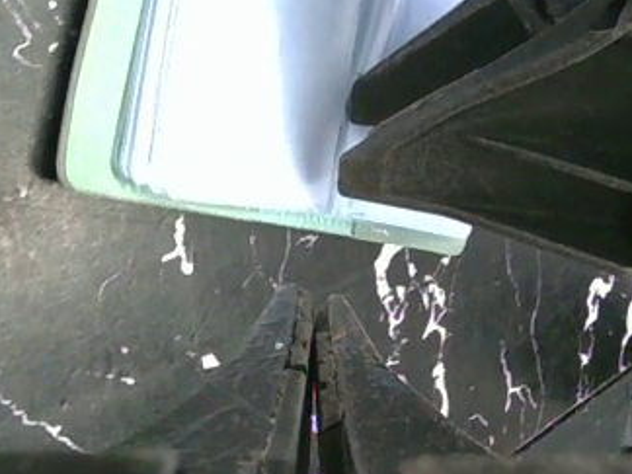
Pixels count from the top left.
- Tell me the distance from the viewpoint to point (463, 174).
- Roughly 20.5 cm
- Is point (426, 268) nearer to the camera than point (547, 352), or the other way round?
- Point (426, 268)
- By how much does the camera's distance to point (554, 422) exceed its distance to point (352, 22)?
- Roughly 13.0 cm
